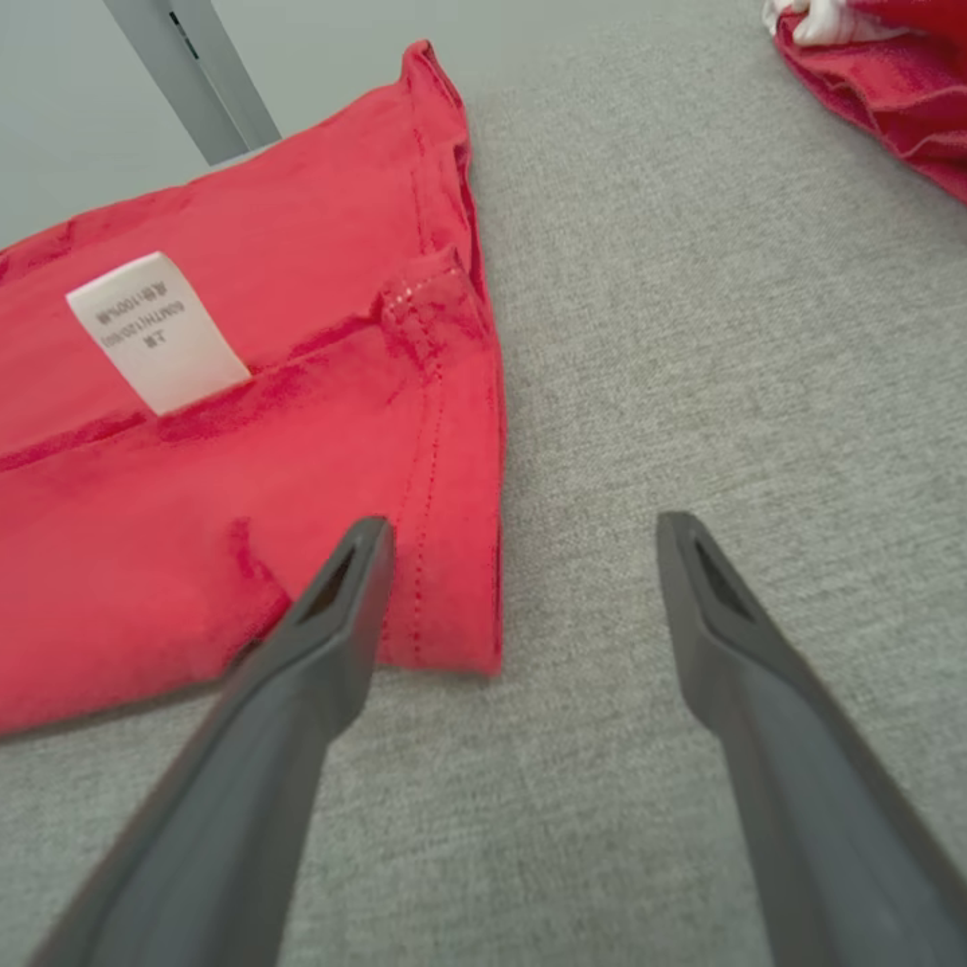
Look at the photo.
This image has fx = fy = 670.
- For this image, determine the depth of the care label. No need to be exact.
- 6 inches
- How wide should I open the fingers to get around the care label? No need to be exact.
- 1 inch
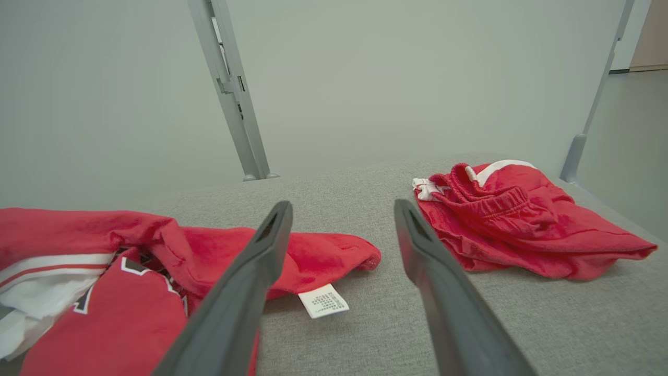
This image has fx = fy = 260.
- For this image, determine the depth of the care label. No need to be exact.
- 7 inches
